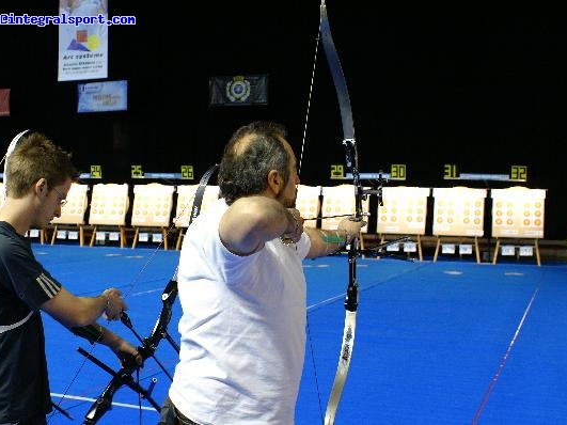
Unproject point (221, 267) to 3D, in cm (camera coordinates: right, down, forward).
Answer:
(-12, 10, 132)

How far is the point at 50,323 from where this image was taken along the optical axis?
501 cm

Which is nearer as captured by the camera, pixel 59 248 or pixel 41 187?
pixel 41 187

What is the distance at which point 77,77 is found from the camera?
13.9 meters

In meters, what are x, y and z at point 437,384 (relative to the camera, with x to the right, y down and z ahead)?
(0.77, 0.86, 3.56)

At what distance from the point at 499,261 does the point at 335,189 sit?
2887mm

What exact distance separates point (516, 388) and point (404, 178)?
8662mm

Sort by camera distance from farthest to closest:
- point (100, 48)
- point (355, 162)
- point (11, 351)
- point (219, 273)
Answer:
1. point (100, 48)
2. point (355, 162)
3. point (11, 351)
4. point (219, 273)

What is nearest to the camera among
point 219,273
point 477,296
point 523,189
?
point 219,273

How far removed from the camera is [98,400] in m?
2.18

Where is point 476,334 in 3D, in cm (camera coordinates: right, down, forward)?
(132, 84, 485)

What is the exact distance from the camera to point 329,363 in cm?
395

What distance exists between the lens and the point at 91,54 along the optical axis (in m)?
13.8

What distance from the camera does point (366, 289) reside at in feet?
23.4

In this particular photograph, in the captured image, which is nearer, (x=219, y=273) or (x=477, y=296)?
(x=219, y=273)

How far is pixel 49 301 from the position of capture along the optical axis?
5.07 ft

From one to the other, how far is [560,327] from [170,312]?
141 inches

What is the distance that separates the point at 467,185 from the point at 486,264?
1786mm

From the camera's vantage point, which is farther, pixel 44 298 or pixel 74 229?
pixel 74 229

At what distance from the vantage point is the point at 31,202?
64.4 inches

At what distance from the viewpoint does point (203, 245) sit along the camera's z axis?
1.36 meters

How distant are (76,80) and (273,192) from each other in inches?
546

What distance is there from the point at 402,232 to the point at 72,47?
296 inches
